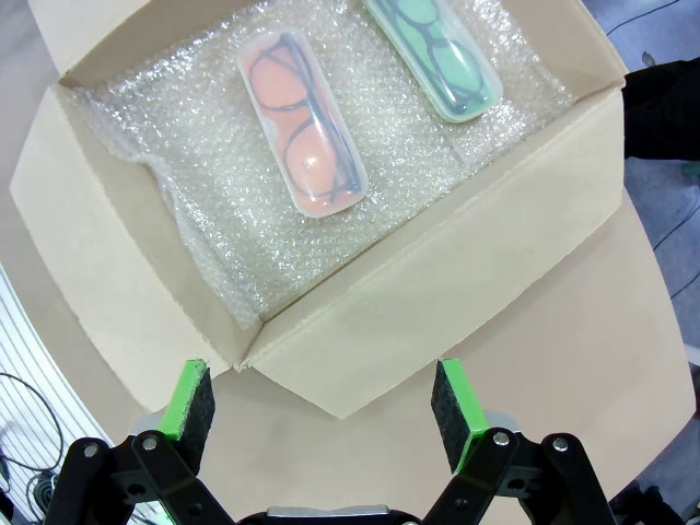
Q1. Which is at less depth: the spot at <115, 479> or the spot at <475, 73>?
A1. the spot at <115, 479>

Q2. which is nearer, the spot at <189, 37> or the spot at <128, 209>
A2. the spot at <128, 209>

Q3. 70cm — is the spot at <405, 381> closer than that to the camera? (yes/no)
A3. yes

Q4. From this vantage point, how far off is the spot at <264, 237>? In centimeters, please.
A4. about 32.2cm

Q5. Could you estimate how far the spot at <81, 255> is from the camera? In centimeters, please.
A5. about 24.3cm

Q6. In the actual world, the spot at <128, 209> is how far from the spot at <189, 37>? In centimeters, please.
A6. about 17.4cm

